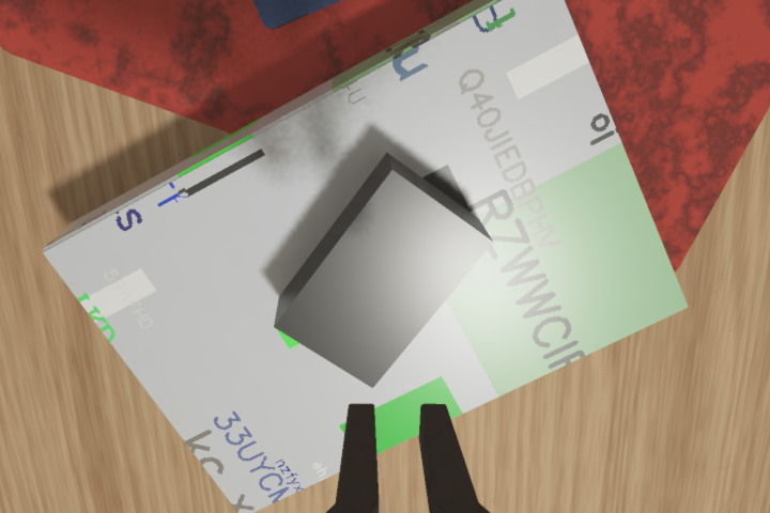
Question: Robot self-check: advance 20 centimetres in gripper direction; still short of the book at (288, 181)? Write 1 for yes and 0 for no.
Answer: 0

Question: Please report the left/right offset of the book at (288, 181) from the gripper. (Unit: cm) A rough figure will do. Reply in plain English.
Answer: Laterally, the book at (288, 181) lies away from the gripper tips by 3 centimetres left.

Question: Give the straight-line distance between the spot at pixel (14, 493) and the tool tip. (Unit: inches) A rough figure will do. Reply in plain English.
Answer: The spot at pixel (14, 493) is located 8 inches from the end effector's fingertips.

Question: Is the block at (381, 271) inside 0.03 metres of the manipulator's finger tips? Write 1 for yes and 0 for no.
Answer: 0

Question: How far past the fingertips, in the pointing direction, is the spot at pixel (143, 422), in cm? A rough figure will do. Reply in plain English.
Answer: The forward offset of the spot at pixel (143, 422) from the gripper's fingertips along the gripper's pointing direction is 11 centimetres.

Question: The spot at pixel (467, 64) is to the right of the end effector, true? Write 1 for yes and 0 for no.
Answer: 1

